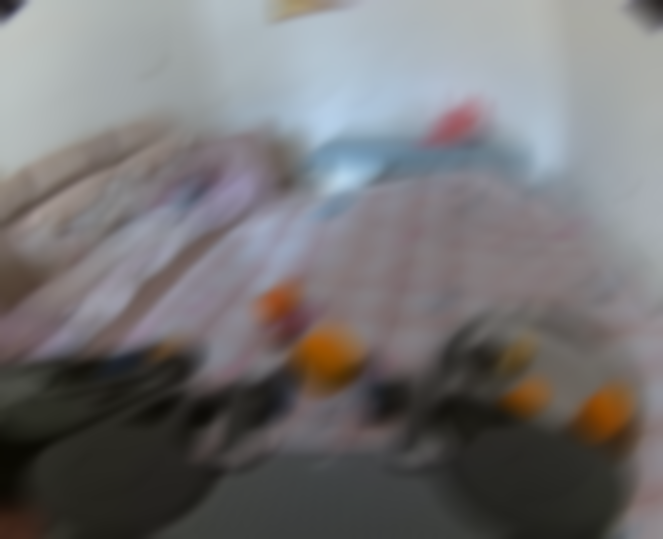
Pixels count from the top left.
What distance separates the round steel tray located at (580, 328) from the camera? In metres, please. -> The estimated depth of the round steel tray located at (580, 328) from the camera is 0.2 m.
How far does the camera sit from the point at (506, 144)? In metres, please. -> The camera sees the point at (506, 144) at a depth of 1.5 m.
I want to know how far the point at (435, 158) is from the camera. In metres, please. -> Relative to the camera, the point at (435, 158) sits at a depth of 1.5 m.
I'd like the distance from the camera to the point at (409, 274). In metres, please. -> The point at (409, 274) sits 0.4 m from the camera.
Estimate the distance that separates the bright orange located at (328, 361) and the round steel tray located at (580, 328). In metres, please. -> The real-world distance between the bright orange located at (328, 361) and the round steel tray located at (580, 328) is approximately 0.3 m.
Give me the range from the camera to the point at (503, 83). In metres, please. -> The point at (503, 83) lies at roughly 1.6 m from the camera.
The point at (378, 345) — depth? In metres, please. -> Measured from the camera, the point at (378, 345) is 0.3 m away.
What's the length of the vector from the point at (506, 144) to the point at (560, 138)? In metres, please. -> The segment joining the point at (506, 144) and the point at (560, 138) has a length of 0.7 m.
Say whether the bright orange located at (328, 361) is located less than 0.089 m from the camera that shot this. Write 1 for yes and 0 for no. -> 0
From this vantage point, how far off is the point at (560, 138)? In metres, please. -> The distance from the camera to the point at (560, 138) is 1.7 m.
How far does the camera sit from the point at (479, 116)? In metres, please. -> In camera coordinates, the point at (479, 116) has a depth of 1.6 m.
